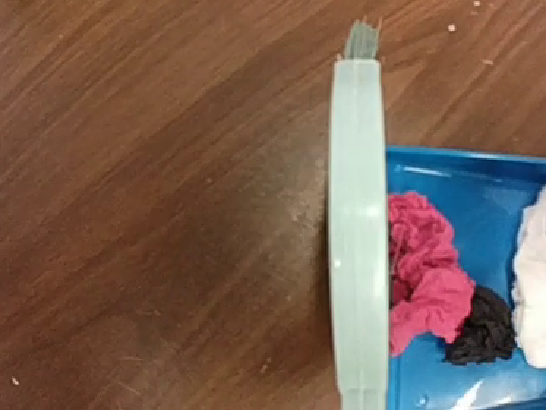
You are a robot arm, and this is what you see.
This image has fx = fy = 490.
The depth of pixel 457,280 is 18.0 centimeters.
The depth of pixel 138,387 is 21.0 centimeters.
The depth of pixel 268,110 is 22.6 centimeters.
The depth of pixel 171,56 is 23.7 centimeters.
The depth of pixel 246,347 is 20.8 centimeters.
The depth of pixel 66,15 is 25.1 centimeters.
